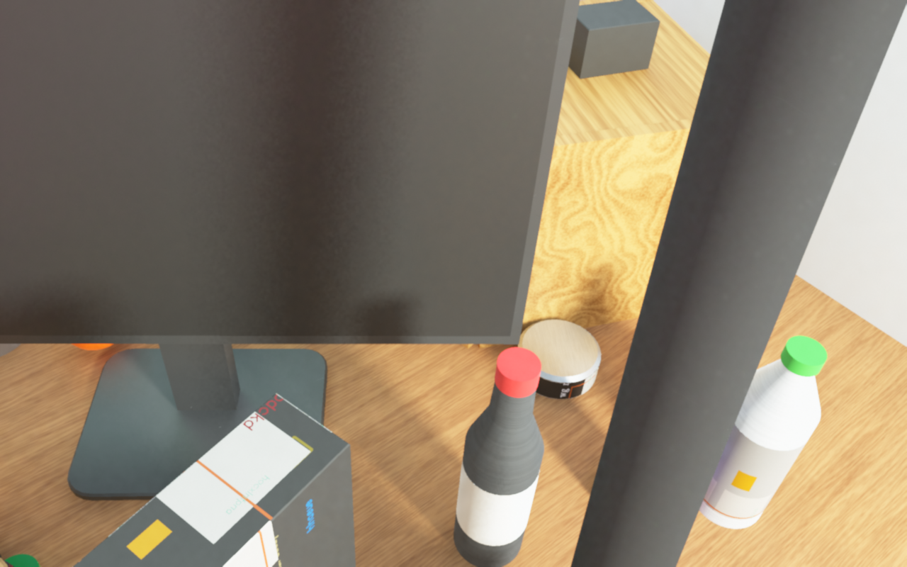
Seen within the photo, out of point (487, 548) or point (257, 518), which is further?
point (487, 548)

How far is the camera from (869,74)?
0.25 meters

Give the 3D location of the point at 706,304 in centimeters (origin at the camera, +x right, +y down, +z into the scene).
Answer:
(9.6, 0.8, 30.7)

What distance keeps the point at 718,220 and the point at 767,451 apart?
16.47 inches

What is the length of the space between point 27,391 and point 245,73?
0.46m

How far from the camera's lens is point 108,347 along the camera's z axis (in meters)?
0.83

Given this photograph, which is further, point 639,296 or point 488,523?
point 639,296

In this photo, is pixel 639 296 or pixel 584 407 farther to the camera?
pixel 639 296

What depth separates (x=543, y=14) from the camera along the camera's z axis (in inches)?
19.64

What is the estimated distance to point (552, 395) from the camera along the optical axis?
0.81m

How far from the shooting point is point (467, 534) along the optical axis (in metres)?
0.66

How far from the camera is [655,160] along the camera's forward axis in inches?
29.41

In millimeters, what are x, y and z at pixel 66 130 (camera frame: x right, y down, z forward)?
(-257, -101, 538)

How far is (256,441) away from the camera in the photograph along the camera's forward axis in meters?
0.43

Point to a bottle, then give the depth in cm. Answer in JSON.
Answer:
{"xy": [767, 435], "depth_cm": 63.3}

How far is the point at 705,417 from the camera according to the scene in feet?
1.12

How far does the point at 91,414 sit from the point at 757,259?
660mm

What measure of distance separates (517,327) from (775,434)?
0.22m

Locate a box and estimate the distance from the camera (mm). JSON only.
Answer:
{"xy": [612, 38], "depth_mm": 764}
